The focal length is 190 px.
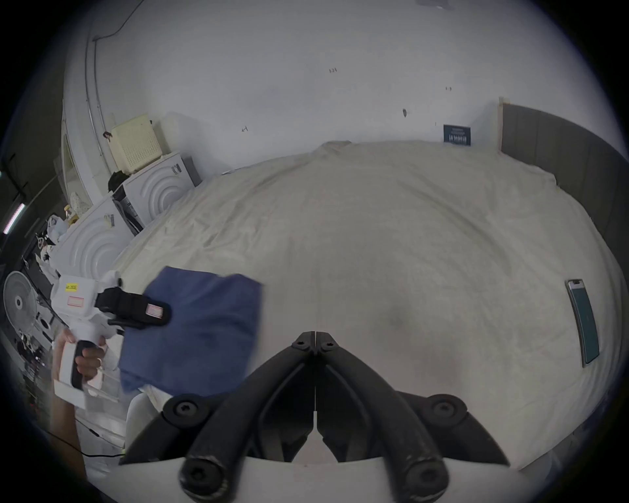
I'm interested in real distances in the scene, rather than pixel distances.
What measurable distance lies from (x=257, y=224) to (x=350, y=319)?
0.308 metres

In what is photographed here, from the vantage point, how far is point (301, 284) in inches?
10.53

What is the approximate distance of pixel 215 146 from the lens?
1.135m

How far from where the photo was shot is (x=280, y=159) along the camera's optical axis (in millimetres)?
930

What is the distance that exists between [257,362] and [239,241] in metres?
0.266

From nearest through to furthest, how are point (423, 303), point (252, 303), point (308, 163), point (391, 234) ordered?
point (423, 303)
point (252, 303)
point (391, 234)
point (308, 163)

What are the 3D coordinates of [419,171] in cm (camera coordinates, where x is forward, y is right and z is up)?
(46.1, 30.9, 23.7)

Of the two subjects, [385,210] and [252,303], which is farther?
[385,210]

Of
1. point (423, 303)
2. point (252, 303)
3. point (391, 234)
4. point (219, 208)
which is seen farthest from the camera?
point (219, 208)

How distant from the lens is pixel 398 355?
0.540 ft

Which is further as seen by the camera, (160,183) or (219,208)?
(160,183)

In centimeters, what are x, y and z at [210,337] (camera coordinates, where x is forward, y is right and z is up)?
(20.6, -13.8, -11.5)

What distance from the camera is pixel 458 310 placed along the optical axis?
6.97 inches

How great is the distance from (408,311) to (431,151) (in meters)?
0.741

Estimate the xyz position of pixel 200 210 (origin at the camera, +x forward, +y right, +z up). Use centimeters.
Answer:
(61.4, -43.2, 15.6)

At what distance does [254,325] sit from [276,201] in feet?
1.161

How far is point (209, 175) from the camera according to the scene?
1.329 meters

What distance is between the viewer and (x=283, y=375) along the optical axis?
62 mm

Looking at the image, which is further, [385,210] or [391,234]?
[385,210]

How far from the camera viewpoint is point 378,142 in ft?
2.639

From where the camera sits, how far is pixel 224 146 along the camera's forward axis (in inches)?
44.11

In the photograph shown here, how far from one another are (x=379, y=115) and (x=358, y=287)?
0.984 meters

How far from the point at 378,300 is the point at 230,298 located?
0.204m
